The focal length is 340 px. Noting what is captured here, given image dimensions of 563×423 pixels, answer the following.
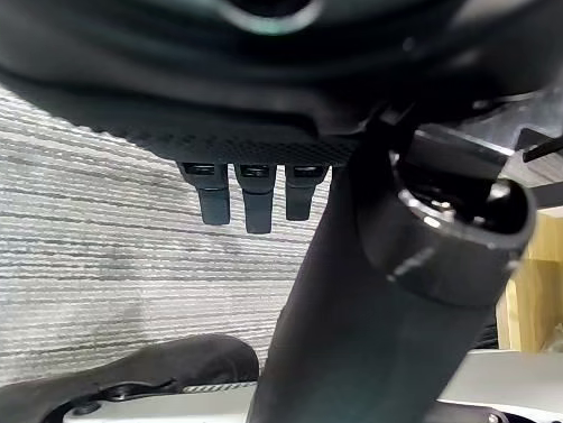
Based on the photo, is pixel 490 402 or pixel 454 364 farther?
pixel 490 402

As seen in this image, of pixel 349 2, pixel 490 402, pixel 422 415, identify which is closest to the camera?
pixel 349 2

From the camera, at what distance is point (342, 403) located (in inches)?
2.77

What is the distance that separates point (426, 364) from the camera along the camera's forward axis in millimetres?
59

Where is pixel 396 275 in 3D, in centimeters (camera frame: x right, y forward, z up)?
(1.8, 5.2, -1.0)

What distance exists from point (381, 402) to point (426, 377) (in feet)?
0.038

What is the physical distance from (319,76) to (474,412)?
0.509 feet

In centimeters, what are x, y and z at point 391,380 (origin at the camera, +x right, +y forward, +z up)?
(2.1, 6.3, -3.2)

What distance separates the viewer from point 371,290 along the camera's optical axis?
0.055 meters

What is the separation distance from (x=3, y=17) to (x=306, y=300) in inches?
2.47

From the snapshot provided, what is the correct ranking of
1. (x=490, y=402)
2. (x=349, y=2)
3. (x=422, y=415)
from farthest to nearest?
(x=490, y=402) → (x=422, y=415) → (x=349, y=2)

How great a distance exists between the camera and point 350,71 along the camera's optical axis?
0.049m

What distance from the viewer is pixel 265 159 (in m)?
0.083

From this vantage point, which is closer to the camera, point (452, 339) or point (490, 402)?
point (452, 339)

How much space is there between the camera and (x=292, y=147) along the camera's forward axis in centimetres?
7.3

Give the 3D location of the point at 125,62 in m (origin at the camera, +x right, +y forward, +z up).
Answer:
(-0.021, 0.048, 0.020)

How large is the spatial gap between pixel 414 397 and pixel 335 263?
33 mm

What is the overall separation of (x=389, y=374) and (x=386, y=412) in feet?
0.042

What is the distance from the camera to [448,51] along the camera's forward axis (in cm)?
4.6

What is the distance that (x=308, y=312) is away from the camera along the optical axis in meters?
0.068

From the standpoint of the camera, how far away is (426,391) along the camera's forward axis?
64 millimetres

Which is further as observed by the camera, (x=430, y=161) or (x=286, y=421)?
(x=286, y=421)
